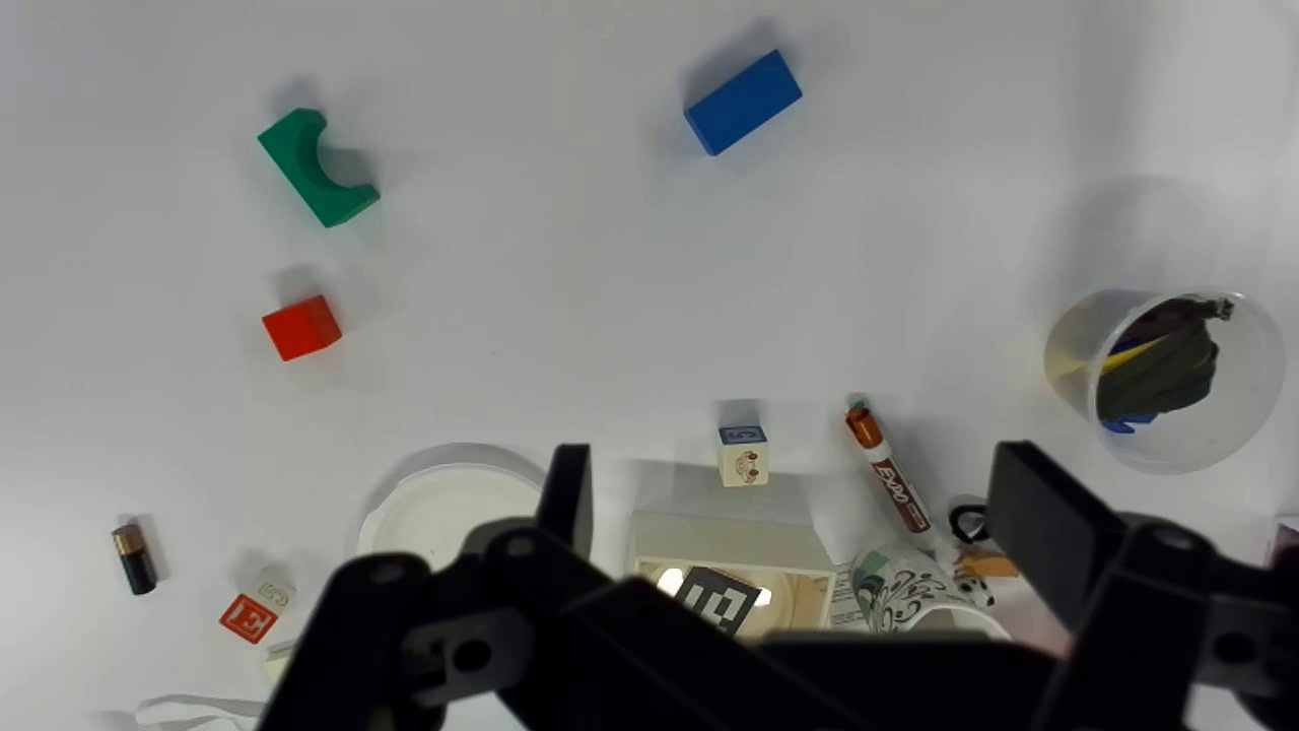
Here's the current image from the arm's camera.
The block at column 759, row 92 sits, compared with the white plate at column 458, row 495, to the right in the photo.
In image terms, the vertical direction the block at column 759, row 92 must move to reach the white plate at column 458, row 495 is down.
